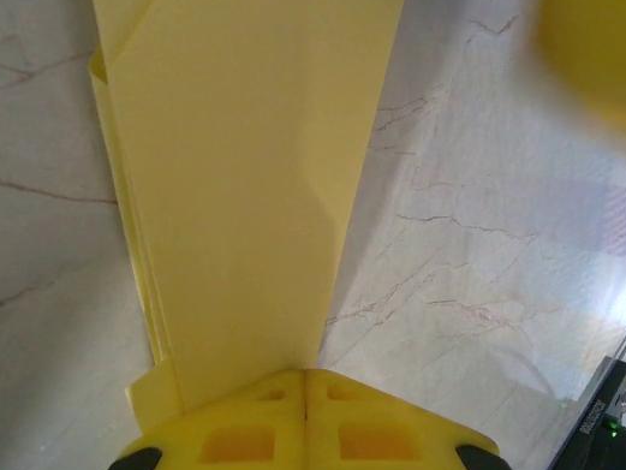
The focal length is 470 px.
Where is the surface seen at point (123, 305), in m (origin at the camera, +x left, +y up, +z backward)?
(0.026, -0.010, -0.065)

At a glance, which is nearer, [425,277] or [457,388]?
[425,277]

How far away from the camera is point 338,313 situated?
0.102m

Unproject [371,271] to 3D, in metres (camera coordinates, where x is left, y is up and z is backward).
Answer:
(-0.013, -0.008, -0.108)

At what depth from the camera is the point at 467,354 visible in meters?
0.160

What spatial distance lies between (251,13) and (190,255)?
0.121 ft

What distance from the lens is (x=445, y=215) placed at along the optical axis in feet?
0.420

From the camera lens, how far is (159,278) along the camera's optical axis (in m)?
0.067

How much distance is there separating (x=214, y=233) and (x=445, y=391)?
0.111 meters

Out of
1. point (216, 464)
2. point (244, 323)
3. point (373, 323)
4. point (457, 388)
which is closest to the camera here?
point (216, 464)

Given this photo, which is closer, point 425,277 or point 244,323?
point 244,323

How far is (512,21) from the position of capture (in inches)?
5.27

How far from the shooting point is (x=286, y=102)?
0.251 feet

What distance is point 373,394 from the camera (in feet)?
0.262

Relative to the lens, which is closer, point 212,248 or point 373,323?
point 212,248

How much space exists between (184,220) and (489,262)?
119 millimetres

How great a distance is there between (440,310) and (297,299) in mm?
64

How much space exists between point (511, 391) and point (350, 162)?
159mm

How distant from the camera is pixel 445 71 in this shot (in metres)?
0.113

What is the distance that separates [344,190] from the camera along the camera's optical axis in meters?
0.093

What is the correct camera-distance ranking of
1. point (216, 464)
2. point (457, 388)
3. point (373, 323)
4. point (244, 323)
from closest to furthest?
1. point (216, 464)
2. point (244, 323)
3. point (373, 323)
4. point (457, 388)

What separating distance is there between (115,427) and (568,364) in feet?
0.905

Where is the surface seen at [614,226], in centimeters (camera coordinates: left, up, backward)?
(-18.6, 0.5, -29.4)
